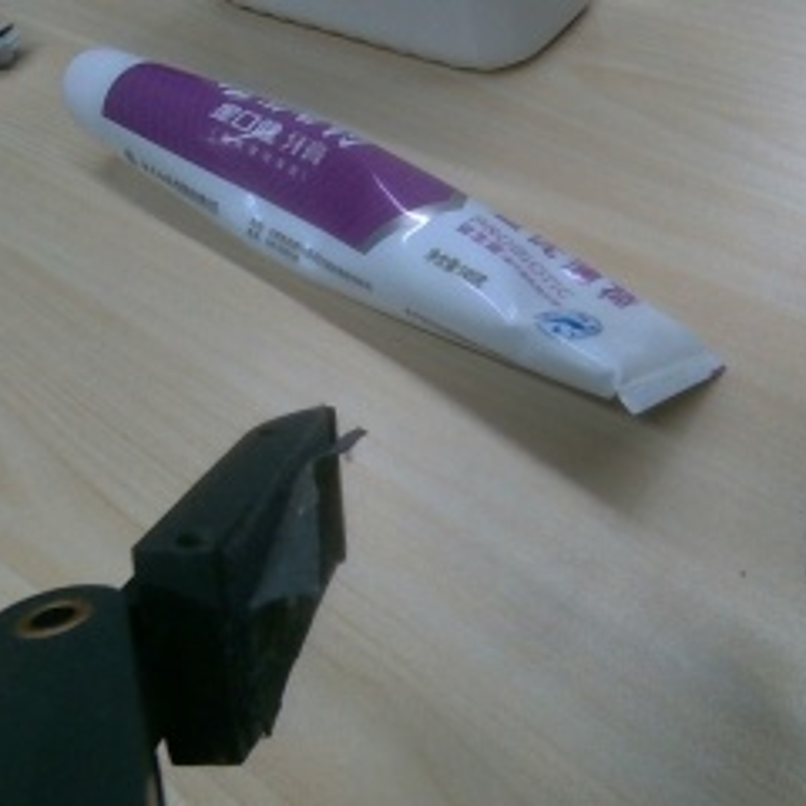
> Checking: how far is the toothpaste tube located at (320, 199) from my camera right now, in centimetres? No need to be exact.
Roughly 17 centimetres from the viewpoint.
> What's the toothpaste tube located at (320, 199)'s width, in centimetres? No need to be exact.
I'd estimate 3 centimetres.
